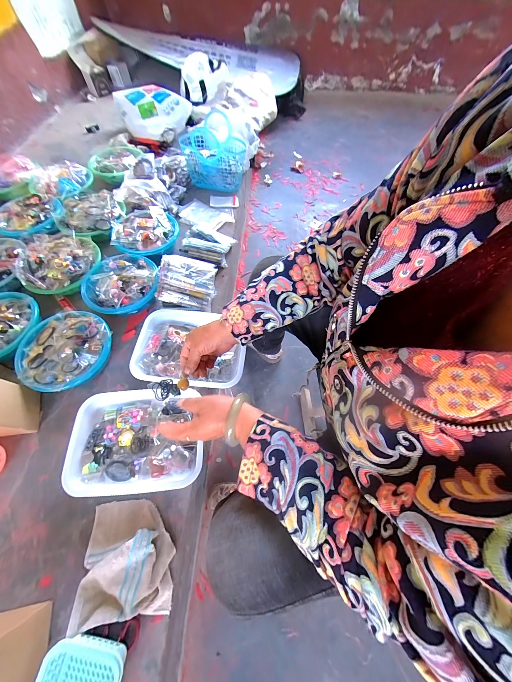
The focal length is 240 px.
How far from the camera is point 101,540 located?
1.646ft

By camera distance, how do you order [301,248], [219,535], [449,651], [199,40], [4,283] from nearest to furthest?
1. [449,651]
2. [219,535]
3. [301,248]
4. [4,283]
5. [199,40]

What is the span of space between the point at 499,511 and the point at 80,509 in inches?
28.22

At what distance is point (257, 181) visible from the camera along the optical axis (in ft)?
4.898

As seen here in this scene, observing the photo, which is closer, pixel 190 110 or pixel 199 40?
pixel 190 110

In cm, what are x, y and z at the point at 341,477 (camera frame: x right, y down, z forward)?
(10.0, 15.9, 27.5)

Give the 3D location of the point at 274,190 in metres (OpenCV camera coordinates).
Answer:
(0.112, -0.905, 1.424)

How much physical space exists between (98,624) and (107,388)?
1.519ft

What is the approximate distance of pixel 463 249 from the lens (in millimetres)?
156

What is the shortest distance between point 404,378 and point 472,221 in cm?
10.3

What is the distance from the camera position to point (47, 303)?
2.540 feet

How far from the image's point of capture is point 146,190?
0.933 m

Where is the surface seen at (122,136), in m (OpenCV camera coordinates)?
(-0.705, -1.080, 1.250)

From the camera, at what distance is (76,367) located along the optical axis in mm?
592

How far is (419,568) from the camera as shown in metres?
0.170

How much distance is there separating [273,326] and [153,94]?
5.599ft

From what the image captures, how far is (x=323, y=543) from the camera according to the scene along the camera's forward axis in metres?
0.241

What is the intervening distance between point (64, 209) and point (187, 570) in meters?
1.247

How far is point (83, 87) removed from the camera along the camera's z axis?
1.799 m

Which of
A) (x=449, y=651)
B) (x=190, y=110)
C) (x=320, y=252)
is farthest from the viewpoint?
(x=190, y=110)

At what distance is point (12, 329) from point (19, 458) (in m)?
0.333

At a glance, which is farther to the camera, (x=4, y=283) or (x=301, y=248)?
(x=4, y=283)

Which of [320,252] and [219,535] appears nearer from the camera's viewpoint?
[219,535]
